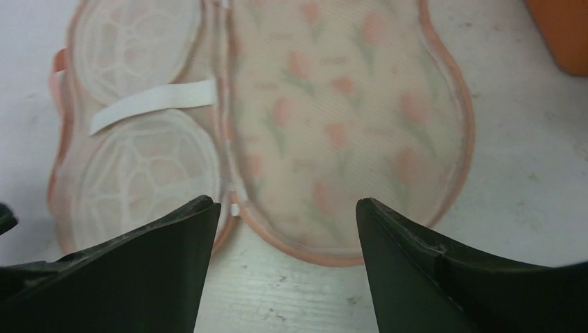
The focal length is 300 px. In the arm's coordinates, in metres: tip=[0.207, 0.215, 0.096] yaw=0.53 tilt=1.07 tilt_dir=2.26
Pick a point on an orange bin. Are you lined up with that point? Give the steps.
Orange bin: at (560, 15)
Going straight down, the gripper lands at: (319, 209)
Offset right in the picture ≈ 0.158 m
Offset up in the picture ≈ 0.116 m
Picture right, in the arm's axes = (cos(yaw), sin(yaw)) = (cos(0.53), sin(0.53)) = (0.863, 0.506)
Picture up, in the arm's axes = (-sin(yaw), cos(yaw)) = (-0.506, 0.863)
Move = offset right × picture right + offset up × picture up = 0.158 × (0.863, 0.506) + 0.116 × (-0.506, 0.863) = (0.078, 0.180) m
Target = tip + move = (0.207, 0.215) + (0.078, 0.180) = (0.285, 0.395) m
Distance to move = √(0.078² + 0.180²) = 0.196 m
Lined up (within 0.02 m)? 0.196 ≥ 0.02, so no
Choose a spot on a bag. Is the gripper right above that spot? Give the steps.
Bag: at (282, 107)
Going straight down, the gripper lands at: (319, 209)
Offset right in the picture ≈ -0.031 m
Offset up in the picture ≈ 0.089 m
Picture right, in the arm's axes = (cos(yaw), sin(yaw)) = (cos(0.53), sin(0.53)) = (0.863, 0.506)
Picture up, in the arm's axes = (-sin(yaw), cos(yaw)) = (-0.506, 0.863)
Move = offset right × picture right + offset up × picture up = -0.031 × (0.863, 0.506) + 0.089 × (-0.506, 0.863) = (-0.072, 0.061) m
Target = tip + move = (0.207, 0.215) + (-0.072, 0.061) = (0.135, 0.276) m
Distance to move = √((-0.072)² + 0.061²) = 0.094 m
Lined up (within 0.02 m)? 0.094 ≥ 0.02, so no
